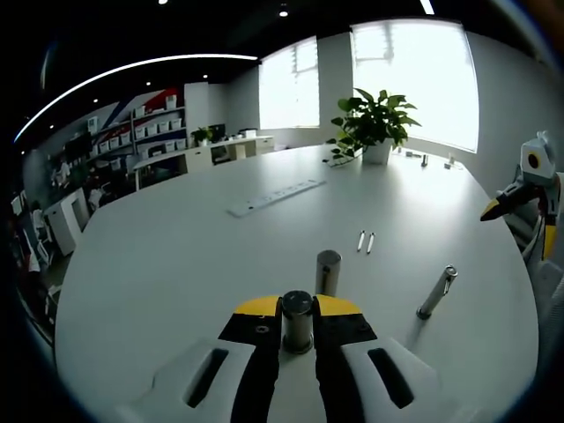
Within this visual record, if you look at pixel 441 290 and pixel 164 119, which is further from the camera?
pixel 164 119

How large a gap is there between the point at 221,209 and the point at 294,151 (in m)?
0.844

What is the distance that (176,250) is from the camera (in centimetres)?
24.9

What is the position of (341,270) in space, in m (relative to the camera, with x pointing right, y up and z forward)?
(0.059, -0.067, 0.214)

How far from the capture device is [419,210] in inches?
13.85

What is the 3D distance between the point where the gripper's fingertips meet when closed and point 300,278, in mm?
93

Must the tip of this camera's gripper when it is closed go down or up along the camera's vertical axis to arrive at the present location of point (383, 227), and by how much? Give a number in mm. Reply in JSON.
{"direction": "up", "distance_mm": 38}

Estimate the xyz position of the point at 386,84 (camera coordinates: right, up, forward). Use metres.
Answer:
(1.205, 1.697, 1.736)

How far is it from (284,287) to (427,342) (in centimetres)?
16.5

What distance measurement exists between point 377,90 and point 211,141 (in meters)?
2.880

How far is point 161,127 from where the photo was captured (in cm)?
328.1

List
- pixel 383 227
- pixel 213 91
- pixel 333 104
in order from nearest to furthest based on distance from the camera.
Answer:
1. pixel 383 227
2. pixel 333 104
3. pixel 213 91

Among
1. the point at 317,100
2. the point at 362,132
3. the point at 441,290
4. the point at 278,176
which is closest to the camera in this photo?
the point at 441,290

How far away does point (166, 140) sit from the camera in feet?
11.615

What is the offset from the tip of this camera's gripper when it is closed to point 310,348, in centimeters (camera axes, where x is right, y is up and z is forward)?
(1.1, -5.3, 1.2)

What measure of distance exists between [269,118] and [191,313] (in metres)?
4.092

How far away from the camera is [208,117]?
13.929ft

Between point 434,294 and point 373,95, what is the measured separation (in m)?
2.650

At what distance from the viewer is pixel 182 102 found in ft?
11.934

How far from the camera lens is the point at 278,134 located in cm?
348.3

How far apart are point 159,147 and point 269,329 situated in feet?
16.116

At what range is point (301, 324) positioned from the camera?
106mm

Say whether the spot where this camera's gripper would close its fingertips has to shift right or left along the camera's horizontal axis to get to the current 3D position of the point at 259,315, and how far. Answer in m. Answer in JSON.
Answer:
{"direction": "left", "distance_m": 0.021}

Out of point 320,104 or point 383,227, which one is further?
point 320,104

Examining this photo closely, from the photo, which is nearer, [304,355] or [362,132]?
[304,355]

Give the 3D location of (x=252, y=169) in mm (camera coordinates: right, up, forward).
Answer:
(-160, 182, 708)

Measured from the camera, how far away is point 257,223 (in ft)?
1.065
